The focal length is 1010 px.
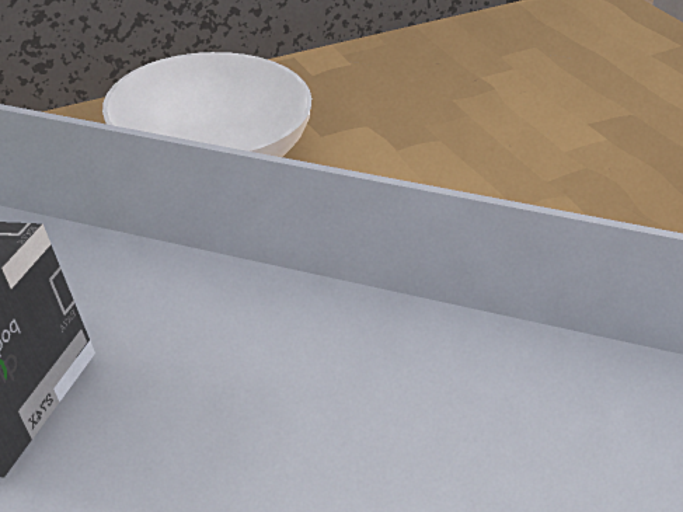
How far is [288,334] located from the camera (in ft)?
1.768

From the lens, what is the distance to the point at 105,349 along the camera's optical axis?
527 mm

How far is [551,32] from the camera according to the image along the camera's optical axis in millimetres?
830

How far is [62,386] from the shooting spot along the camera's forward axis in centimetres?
49.2

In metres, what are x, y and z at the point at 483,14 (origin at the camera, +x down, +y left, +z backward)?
(-0.203, -0.119, -0.855)

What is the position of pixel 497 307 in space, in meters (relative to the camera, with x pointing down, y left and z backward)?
(0.028, -0.085, -0.552)

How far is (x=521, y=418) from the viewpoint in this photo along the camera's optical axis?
19.47 inches

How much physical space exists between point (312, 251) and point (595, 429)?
18.3 cm

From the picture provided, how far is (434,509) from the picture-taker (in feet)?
1.479

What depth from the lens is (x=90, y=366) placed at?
0.517m

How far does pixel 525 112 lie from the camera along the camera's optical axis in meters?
0.730

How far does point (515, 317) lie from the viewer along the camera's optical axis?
1.812 feet

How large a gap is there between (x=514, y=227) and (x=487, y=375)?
0.077m

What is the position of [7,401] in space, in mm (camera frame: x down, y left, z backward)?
(66, 152, -453)
